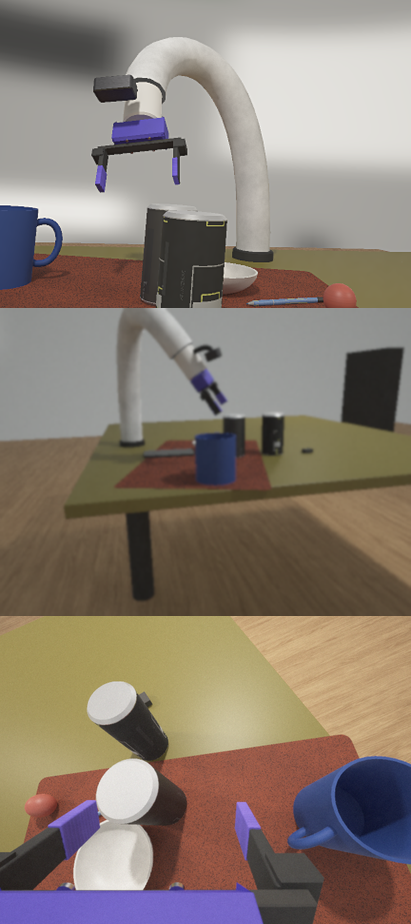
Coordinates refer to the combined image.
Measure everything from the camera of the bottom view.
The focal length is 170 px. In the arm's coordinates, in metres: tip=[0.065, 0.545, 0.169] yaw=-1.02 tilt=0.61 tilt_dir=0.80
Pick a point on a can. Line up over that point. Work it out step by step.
Can: pixel (139, 795)
Where the gripper would land if lowered vertically: (200, 822)
Offset right in the picture ≈ -0.037 m
Offset up in the picture ≈ 0.019 m
Picture right, in the arm's axes = (cos(yaw), sin(yaw)) = (cos(-1.02), sin(-1.02)) = (0.523, -0.852)
Picture up, in the arm's axes = (-sin(yaw), cos(yaw)) = (0.852, 0.523)
Move = offset right × picture right + offset up × picture up = -0.037 × (0.523, -0.852) + 0.019 × (0.852, 0.523) = (-0.003, 0.041) m
Target = tip + move = (0.065, 0.545) + (-0.003, 0.041) = (0.062, 0.586) m
Distance to move = √((-0.003)² + 0.041²) = 0.041 m
Already lined up (within 0.02 m)? 0.041 ≥ 0.02, so no
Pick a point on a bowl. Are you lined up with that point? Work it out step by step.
Bowl: pixel (114, 858)
Where the gripper would land if lowered vertically: (200, 822)
Offset right in the picture ≈ -0.132 m
Offset up in the picture ≈ -0.055 m
Picture right, in the arm's axes = (cos(yaw), sin(yaw)) = (cos(-1.02), sin(-1.02)) = (0.523, -0.852)
Picture up, in the arm's axes = (-sin(yaw), cos(yaw)) = (0.852, 0.523)
Move = offset right × picture right + offset up × picture up = -0.132 × (0.523, -0.852) + (-0.055) × (0.852, 0.523) = (-0.116, 0.084) m
Target = tip + move = (0.065, 0.545) + (-0.116, 0.084) = (-0.051, 0.629) m
Distance to move = √((-0.116)² + 0.084²) = 0.143 m
Lined up (within 0.02 m)? 0.143 ≥ 0.02, so no
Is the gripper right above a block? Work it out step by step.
Block: pixel (145, 699)
Where the gripper would land if lowered vertically: (200, 822)
Offset right in the picture ≈ -0.117 m
Offset up in the picture ≈ 0.241 m
Picture right, in the arm's axes = (cos(yaw), sin(yaw)) = (cos(-1.02), sin(-1.02)) = (0.523, -0.852)
Picture up, in the arm's axes = (-sin(yaw), cos(yaw)) = (0.852, 0.523)
Move = offset right × picture right + offset up × picture up = -0.117 × (0.523, -0.852) + 0.241 × (0.852, 0.523) = (0.144, 0.226) m
Target = tip + move = (0.065, 0.545) + (0.144, 0.226) = (0.209, 0.771) m
Distance to move = √(0.144² + 0.226²) = 0.268 m
Lined up (within 0.02 m)? 0.268 ≥ 0.02, so no
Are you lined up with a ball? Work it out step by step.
Ball: pixel (40, 805)
Where the gripper would land if lowered vertically: (200, 822)
Offset right in the picture ≈ -0.259 m
Offset up in the picture ≈ 0.024 m
Picture right, in the arm's axes = (cos(yaw), sin(yaw)) = (cos(-1.02), sin(-1.02)) = (0.523, -0.852)
Picture up, in the arm's axes = (-sin(yaw), cos(yaw)) = (0.852, 0.523)
Move = offset right × picture right + offset up × picture up = -0.259 × (0.523, -0.852) + 0.024 × (0.852, 0.523) = (-0.115, 0.233) m
Target = tip + move = (0.065, 0.545) + (-0.115, 0.233) = (-0.050, 0.778) m
Distance to move = √((-0.115)² + 0.233²) = 0.260 m
Lined up (within 0.02 m)? 0.260 ≥ 0.02, so no
